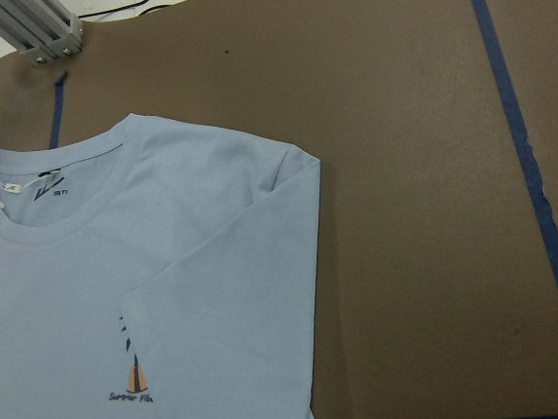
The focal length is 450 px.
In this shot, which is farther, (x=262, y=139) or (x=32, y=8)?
(x=32, y=8)

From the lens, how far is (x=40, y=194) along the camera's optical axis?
16.65 inches

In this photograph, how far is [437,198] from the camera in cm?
31.3

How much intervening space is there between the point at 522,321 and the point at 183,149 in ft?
0.936

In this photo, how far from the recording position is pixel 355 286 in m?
0.310

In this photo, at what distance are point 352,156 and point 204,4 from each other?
230 mm

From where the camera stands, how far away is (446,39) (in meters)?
0.352

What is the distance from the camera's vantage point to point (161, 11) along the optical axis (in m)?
0.457

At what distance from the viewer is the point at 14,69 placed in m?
0.491

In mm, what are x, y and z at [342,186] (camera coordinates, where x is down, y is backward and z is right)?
(-17, -338, 48)

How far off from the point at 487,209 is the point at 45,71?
448 mm

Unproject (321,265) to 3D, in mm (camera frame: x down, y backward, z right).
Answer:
(40, -322, 31)

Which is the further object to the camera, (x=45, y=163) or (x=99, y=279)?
(x=45, y=163)

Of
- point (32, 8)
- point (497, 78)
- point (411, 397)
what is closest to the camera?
point (411, 397)

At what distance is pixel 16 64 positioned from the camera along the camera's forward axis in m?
0.493

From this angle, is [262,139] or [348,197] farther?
[262,139]

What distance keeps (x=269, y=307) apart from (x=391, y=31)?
0.243 m

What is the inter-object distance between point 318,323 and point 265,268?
0.179 ft

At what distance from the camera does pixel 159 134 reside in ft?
1.320

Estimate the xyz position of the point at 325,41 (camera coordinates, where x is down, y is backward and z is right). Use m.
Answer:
(-0.145, -0.386, 0.040)

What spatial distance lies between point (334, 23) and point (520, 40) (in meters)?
0.148

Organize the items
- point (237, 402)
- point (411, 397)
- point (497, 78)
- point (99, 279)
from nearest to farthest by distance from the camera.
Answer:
point (411, 397)
point (237, 402)
point (497, 78)
point (99, 279)

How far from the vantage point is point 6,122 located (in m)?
0.472
